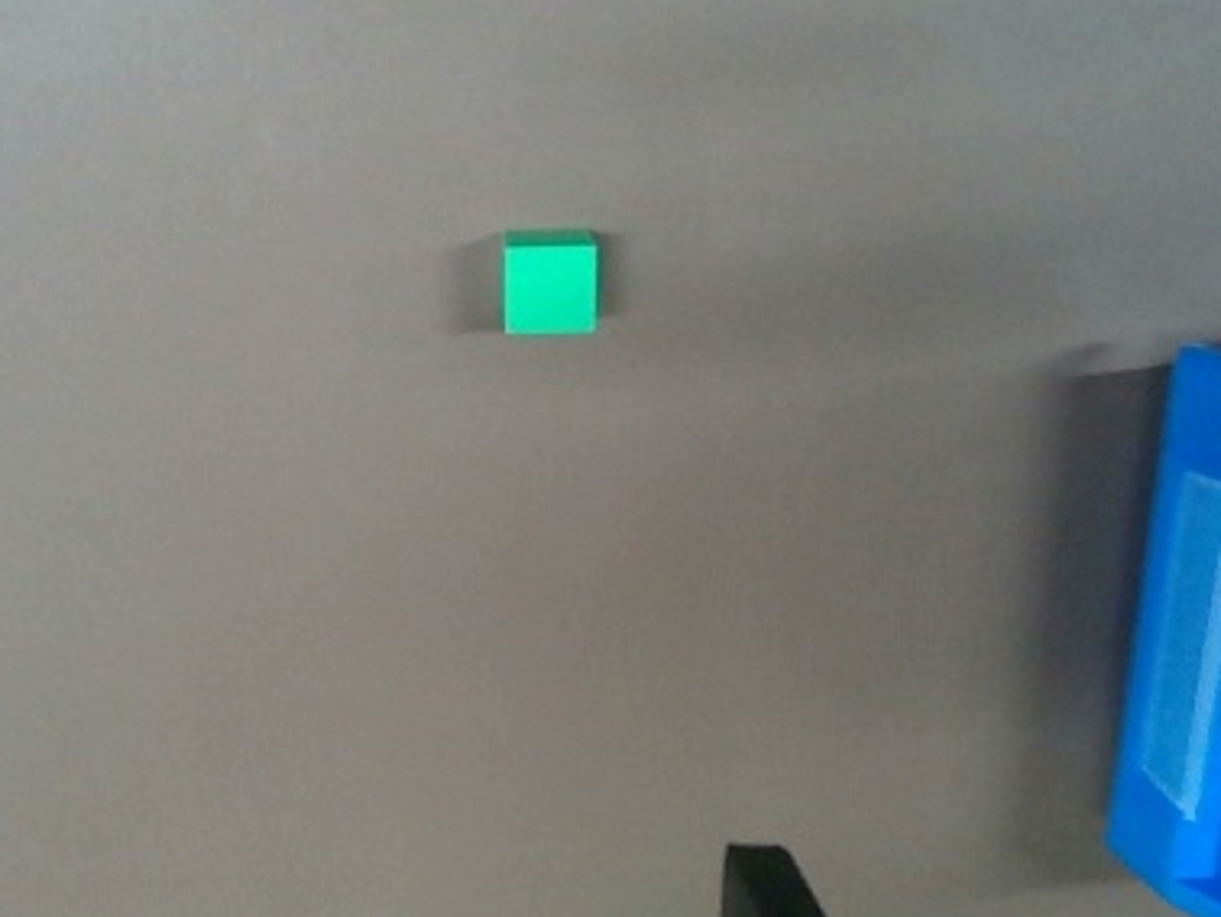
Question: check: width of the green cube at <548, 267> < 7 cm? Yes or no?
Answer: Yes

